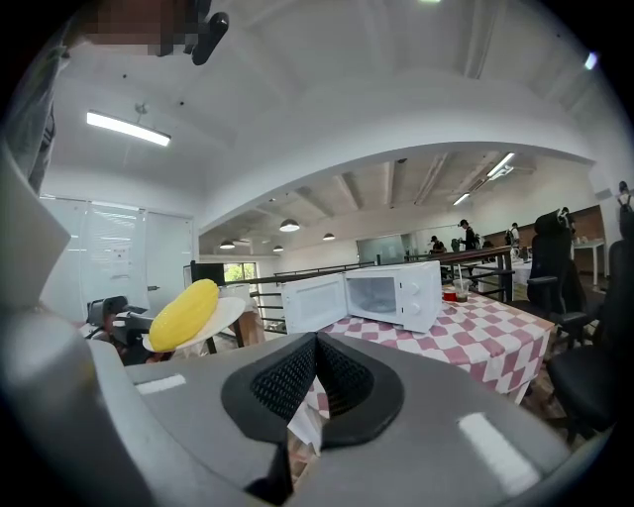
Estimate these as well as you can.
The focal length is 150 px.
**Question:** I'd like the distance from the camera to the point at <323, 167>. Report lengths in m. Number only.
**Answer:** 1.61

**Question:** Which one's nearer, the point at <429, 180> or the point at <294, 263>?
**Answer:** point at <429, 180>

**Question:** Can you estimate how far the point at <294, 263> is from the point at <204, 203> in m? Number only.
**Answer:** 3.92

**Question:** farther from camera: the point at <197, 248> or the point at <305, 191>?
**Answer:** point at <305, 191>

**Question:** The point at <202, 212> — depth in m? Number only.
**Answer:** 2.70

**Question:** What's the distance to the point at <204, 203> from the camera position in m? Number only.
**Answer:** 2.73

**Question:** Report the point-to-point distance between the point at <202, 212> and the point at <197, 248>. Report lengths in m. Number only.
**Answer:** 0.79

